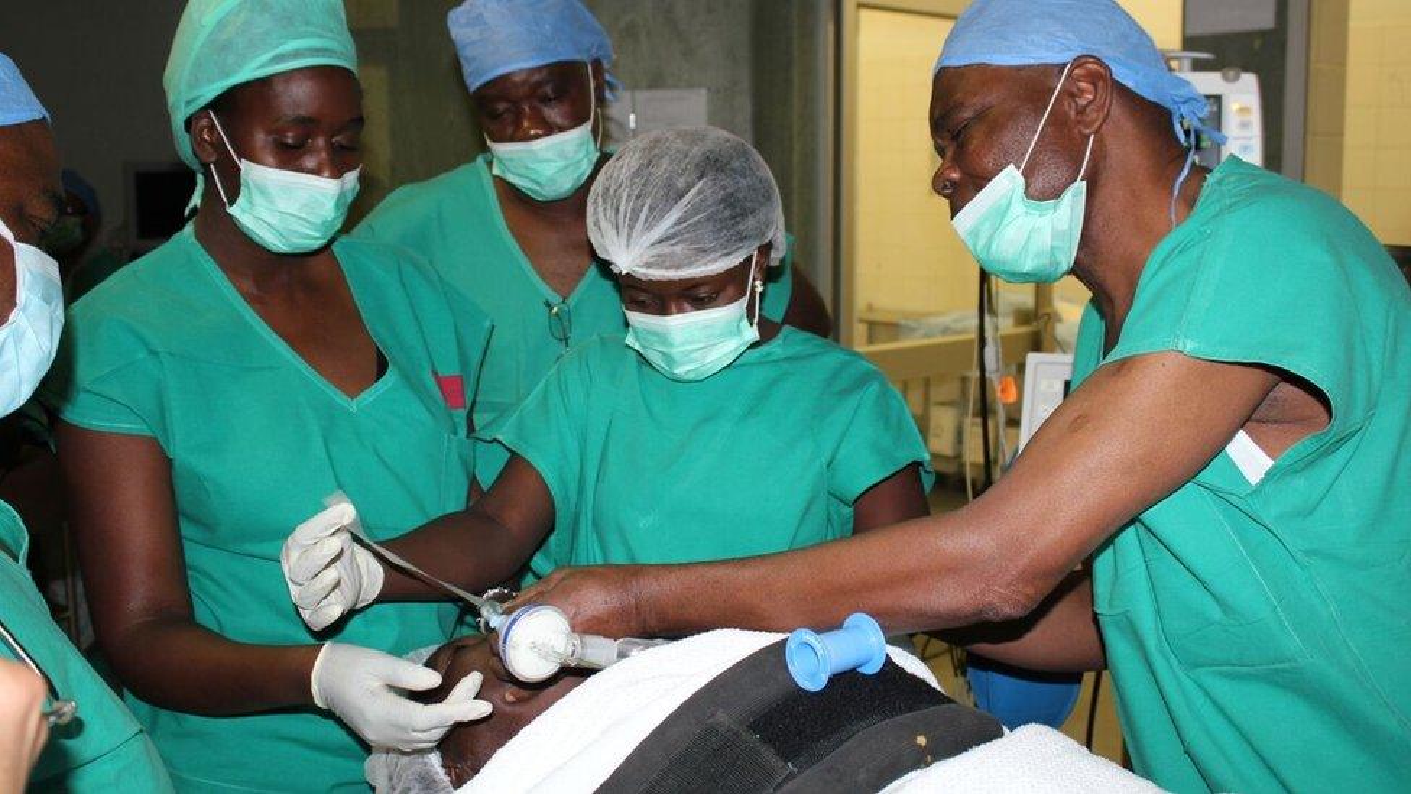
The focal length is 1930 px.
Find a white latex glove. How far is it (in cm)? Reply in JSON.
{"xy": [386, 700], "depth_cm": 177.8}
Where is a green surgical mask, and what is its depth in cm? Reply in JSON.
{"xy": [1024, 220], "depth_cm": 182.1}
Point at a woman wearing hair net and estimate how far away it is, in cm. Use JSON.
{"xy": [667, 405], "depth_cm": 217.3}
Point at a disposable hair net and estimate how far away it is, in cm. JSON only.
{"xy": [684, 206], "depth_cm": 210.1}
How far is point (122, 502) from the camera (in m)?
1.90
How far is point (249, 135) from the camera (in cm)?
203.2
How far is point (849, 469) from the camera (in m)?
2.10
